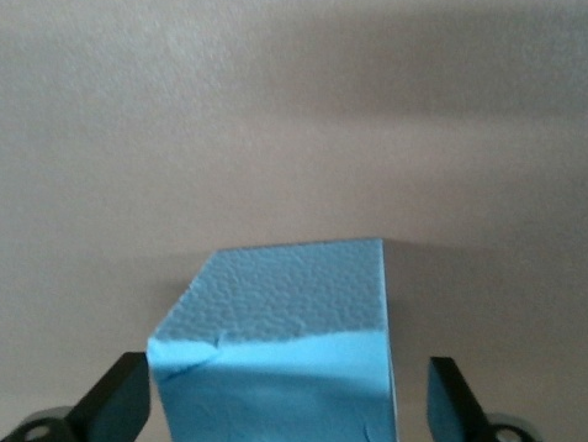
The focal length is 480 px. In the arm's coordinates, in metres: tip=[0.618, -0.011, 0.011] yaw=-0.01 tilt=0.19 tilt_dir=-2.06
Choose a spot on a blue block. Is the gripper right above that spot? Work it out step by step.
Blue block: pixel (270, 353)
Where the gripper would land: (289, 385)
Offset right in the image ~ 0.003 m
Offset up in the image ~ 0.039 m
Image right, in the arm's axes = (cos(yaw), sin(yaw)) = (cos(-0.01), sin(-0.01)) = (1.000, -0.010)
Image up, in the arm's axes = (-sin(yaw), cos(yaw)) = (0.010, 1.000)
Move = offset right * image right + offset up * image up = 0.003 * (1.000, -0.010) + 0.039 * (0.010, 1.000) = (0.003, 0.039) m
New position = tip + move = (0.618, -0.011) + (0.003, 0.039) = (0.621, 0.028) m
Distance to move = sqrt(0.003**2 + 0.039**2) = 0.039 m
Lined up (within 0.02 m)? 0.039 >= 0.02, so no
